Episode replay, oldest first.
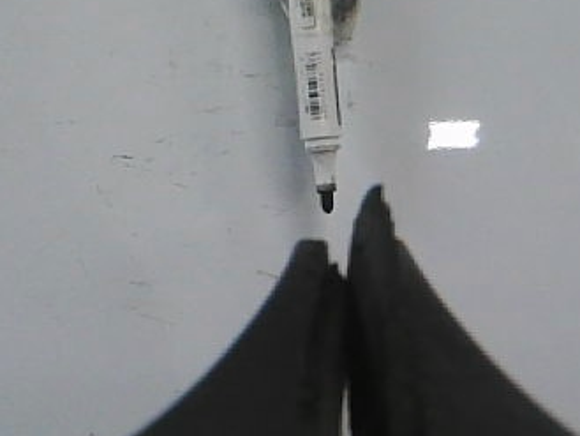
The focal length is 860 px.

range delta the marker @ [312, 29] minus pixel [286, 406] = 0.22 meters.
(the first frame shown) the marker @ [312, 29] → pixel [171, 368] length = 0.13 meters.
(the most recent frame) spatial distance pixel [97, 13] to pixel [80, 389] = 0.14 meters.
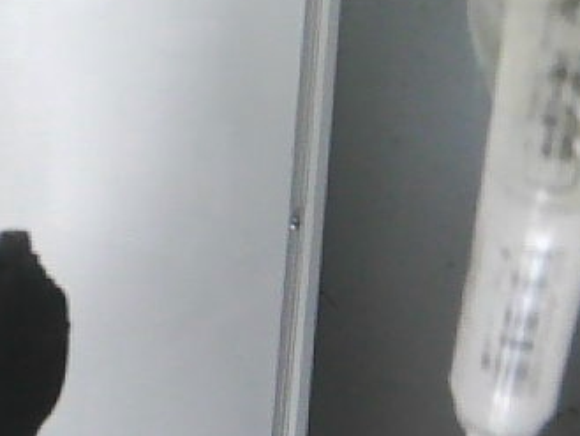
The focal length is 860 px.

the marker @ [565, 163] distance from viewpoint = 0.09 meters.
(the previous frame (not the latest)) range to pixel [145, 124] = 0.33 meters.
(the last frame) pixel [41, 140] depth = 0.27 meters.
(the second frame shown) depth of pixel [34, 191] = 0.27 meters.
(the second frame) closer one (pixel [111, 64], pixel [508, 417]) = Pixel [508, 417].
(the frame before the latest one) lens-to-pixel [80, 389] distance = 0.33 meters.
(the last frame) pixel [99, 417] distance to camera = 0.30 meters.
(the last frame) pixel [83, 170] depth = 0.28 meters.
